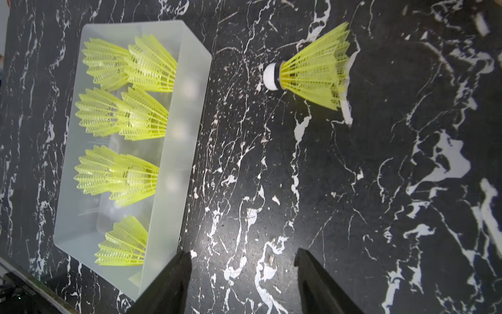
In the end effector's own frame, reaching the storage box at column 180, row 152 takes a move of 78 millimetres to the left, 0 millimetres up and 129 millimetres forward.
